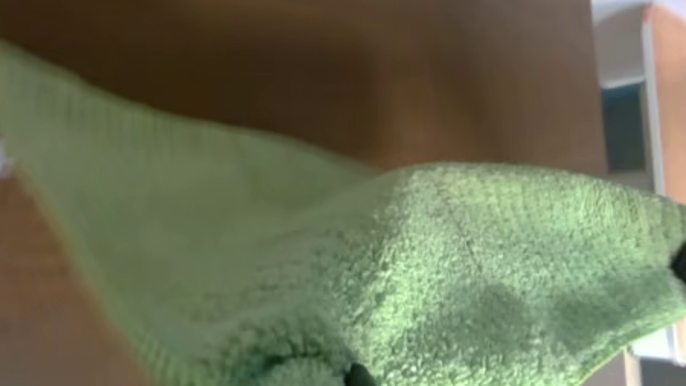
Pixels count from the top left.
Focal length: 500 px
What distance separates the spot at (101, 203) from the camera?
A. 19.1 cm
B. 13.4 cm
C. 39.1 cm
D. 27.3 cm
D. 27.3 cm
I need to know: is the spot at (461, 12) over 36 cm from the camera?
A. Yes
B. No
A. Yes
Which is more close to camera, the spot at (160, 156) or the spot at (557, 51)?
A. the spot at (557, 51)
B. the spot at (160, 156)
B. the spot at (160, 156)
